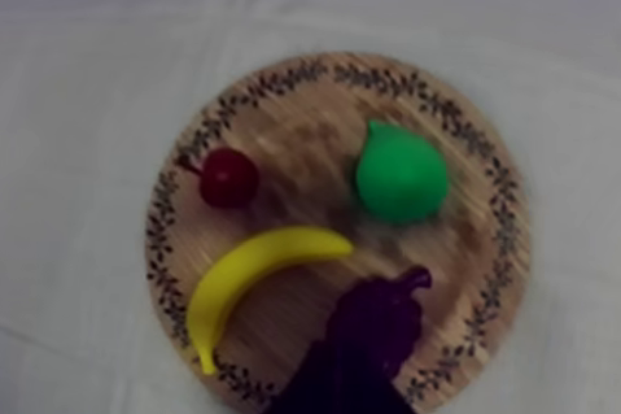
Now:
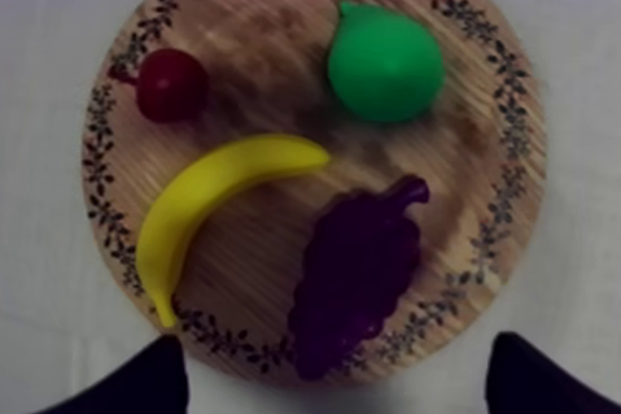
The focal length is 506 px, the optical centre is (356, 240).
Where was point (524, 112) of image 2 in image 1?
[513, 216]
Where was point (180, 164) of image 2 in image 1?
[229, 243]
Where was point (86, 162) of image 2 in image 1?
[149, 232]
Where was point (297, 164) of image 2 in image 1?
[326, 251]
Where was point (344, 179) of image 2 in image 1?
[363, 266]
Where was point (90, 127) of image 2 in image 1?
[155, 204]
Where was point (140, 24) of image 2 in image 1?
[204, 123]
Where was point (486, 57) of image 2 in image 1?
[485, 171]
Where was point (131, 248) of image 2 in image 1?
[182, 308]
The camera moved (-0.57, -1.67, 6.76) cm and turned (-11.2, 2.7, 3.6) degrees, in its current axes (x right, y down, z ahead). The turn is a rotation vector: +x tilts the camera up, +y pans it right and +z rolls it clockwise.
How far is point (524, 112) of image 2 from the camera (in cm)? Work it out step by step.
In image 1: (513, 216)
Lens distortion: too large to triangulate
Depth ≈ 28.8 cm
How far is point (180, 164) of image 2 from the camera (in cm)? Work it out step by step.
In image 1: (229, 243)
Lens distortion: too large to triangulate
Depth ≈ 31.2 cm
